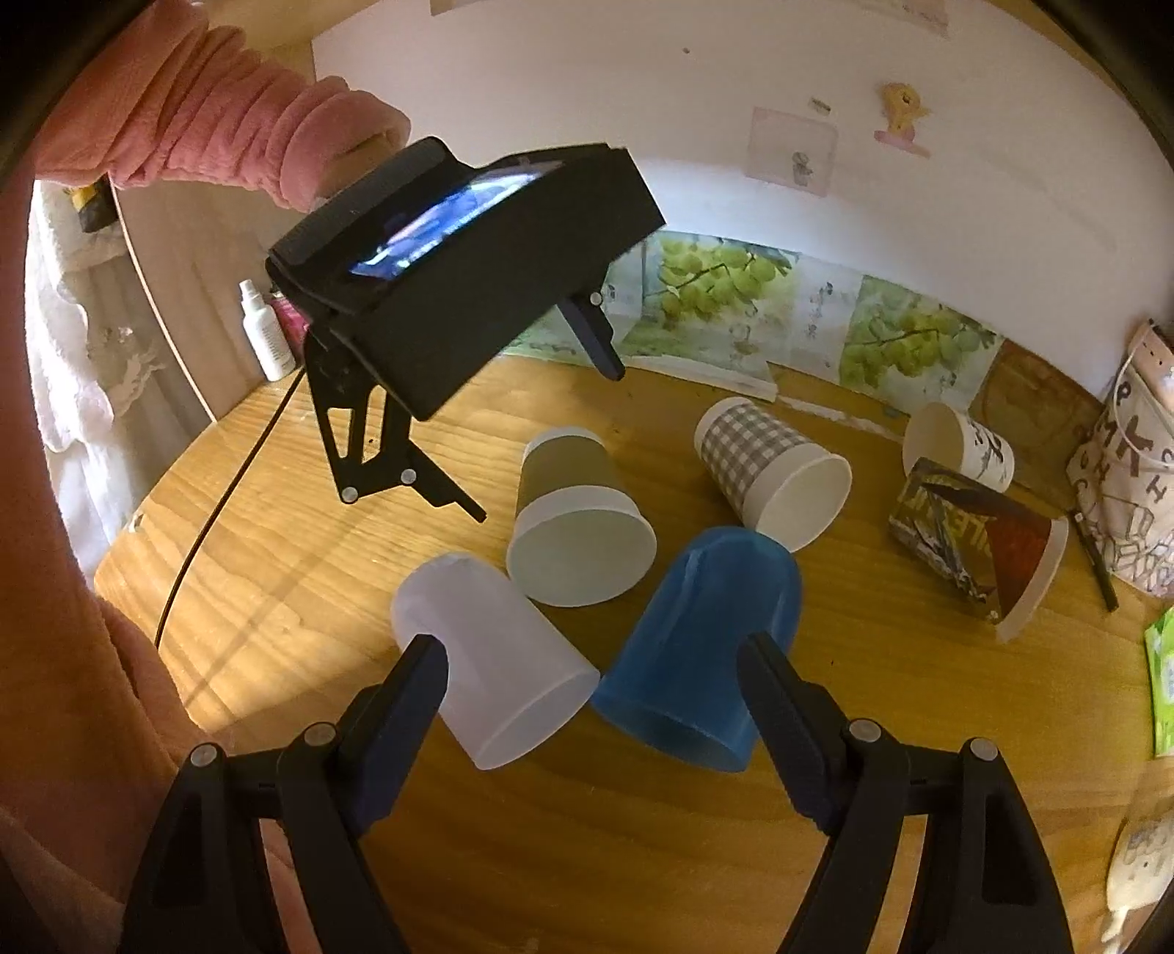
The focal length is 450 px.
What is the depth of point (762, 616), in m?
0.17
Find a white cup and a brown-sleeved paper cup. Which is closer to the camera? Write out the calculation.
White cup: pixel (519, 680), depth ~ 15.9 cm
Brown-sleeved paper cup: pixel (580, 548), depth ~ 22.0 cm
Comparison: 15.9 < 22.0
Closer to the camera: white cup
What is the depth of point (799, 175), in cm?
26.5
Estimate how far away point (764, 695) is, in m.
0.10
